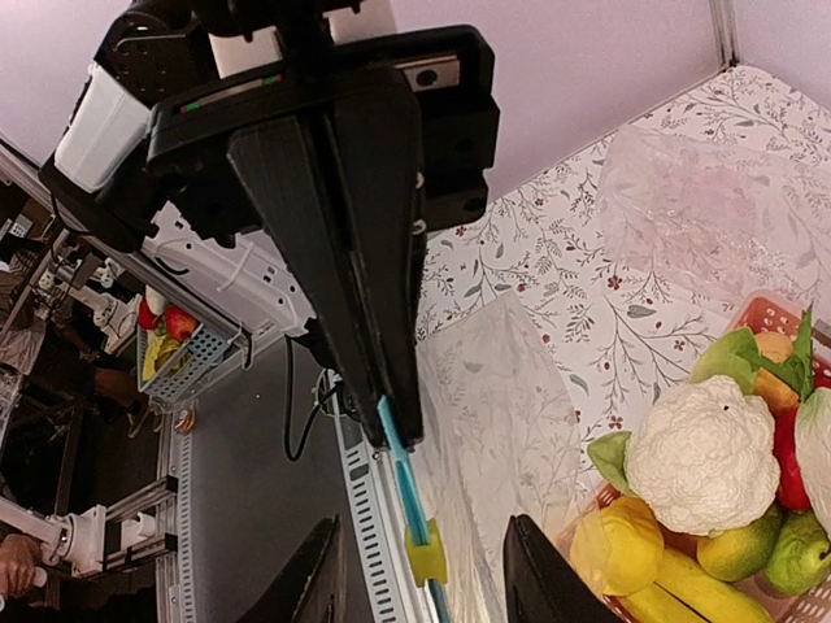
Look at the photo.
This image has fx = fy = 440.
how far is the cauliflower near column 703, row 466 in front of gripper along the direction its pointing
Around 0.094 m.
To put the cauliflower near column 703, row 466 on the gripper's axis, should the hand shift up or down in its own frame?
Down.
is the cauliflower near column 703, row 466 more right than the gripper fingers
Yes.
